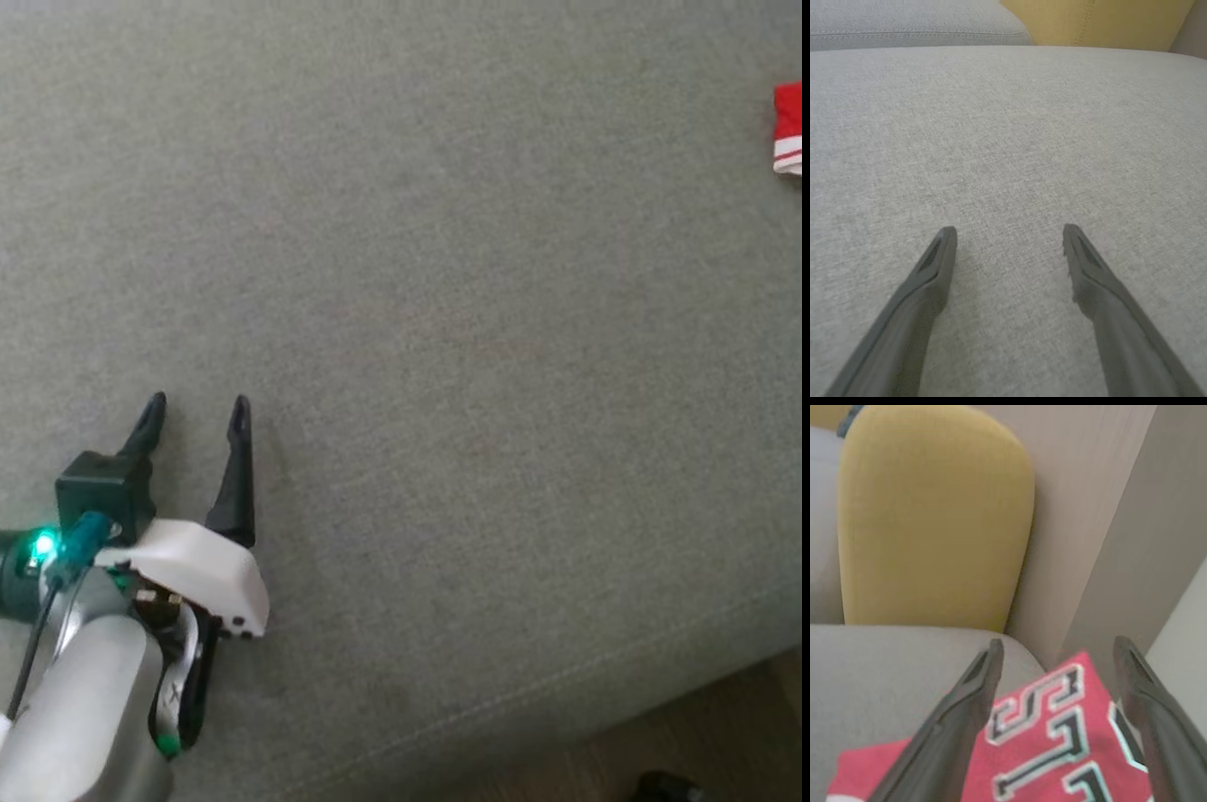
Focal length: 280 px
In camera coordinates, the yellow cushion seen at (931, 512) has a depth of 44.7 centimetres.
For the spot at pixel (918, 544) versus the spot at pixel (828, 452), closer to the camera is the spot at pixel (918, 544).
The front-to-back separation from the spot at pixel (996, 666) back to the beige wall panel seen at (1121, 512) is 25.1 centimetres.
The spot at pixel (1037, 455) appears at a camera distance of 50.9 centimetres.
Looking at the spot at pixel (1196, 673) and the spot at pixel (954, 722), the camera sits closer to the spot at pixel (954, 722).
